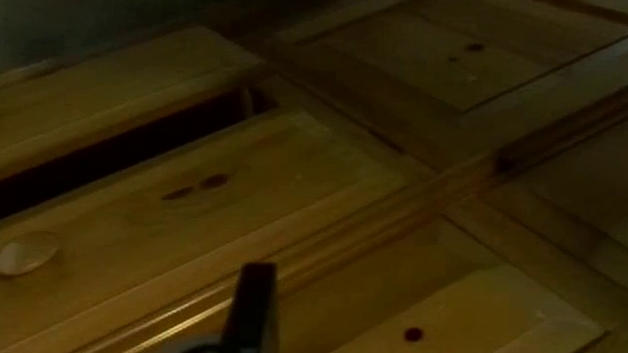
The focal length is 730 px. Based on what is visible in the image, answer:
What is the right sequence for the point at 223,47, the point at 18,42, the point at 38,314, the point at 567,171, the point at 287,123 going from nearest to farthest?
the point at 38,314
the point at 567,171
the point at 287,123
the point at 223,47
the point at 18,42

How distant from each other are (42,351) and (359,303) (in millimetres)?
199

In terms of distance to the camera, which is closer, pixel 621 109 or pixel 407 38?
pixel 621 109

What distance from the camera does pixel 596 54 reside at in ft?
2.281

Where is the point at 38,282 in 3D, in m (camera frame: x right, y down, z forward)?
(-0.192, 0.074, 0.514)

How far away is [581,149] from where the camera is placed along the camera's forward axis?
1.848 ft

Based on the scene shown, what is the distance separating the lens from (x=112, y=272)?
51.1 cm

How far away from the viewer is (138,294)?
48.6 cm

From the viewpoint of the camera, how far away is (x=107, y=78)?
2.452 ft

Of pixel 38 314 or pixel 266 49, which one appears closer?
pixel 38 314

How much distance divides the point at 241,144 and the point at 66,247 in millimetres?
172

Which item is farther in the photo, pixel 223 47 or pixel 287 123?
pixel 223 47

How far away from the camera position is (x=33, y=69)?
0.861 metres

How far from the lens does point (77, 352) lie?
1.469 ft

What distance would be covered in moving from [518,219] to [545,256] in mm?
43

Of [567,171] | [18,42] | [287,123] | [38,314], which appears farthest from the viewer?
[18,42]

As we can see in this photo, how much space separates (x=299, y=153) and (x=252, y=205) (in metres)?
0.078

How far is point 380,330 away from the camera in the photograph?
0.430m

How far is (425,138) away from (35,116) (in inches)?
14.47

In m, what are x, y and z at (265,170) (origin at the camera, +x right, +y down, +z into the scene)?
(-0.039, -0.005, 0.595)

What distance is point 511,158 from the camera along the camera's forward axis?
559mm

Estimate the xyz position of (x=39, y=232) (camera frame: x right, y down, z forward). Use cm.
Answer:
(-20.6, 4.2, 55.5)

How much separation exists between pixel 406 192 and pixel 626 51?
30.7 centimetres
